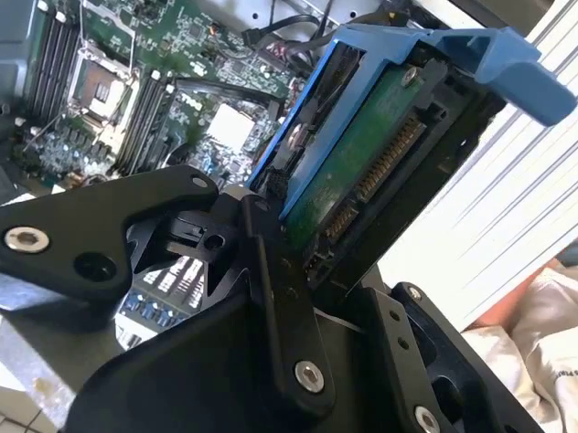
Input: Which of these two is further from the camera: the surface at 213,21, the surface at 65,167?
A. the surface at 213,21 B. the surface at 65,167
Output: B
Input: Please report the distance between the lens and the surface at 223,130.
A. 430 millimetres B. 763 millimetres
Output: A
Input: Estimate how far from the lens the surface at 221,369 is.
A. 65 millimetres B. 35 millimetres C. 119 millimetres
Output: A
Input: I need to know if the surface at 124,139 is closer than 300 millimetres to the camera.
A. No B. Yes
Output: A
